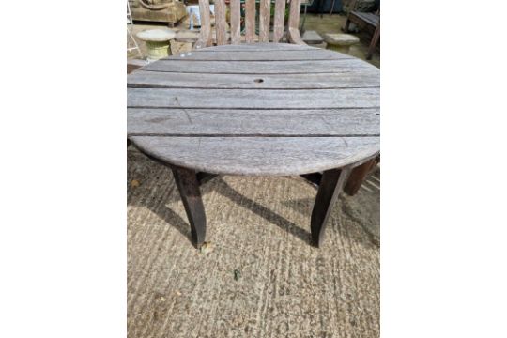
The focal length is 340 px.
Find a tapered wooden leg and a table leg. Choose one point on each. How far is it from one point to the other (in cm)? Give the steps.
Tapered wooden leg: pixel (192, 202), depth ~ 170.1 cm
Table leg: pixel (326, 201), depth ~ 170.0 cm
Offset across the image ~ 67.7 cm
Depth offset = 170.1 - 170.0 = 0.1 cm
Total distance = sqrt(offset across the image**2 + depth offset**2) = sqrt(67.7**2 + 0.1**2) = 67.7 cm
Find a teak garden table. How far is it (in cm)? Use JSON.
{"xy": [255, 118], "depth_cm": 140.7}
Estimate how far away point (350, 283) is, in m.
1.83
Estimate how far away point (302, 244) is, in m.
2.02
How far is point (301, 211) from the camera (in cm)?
223.2
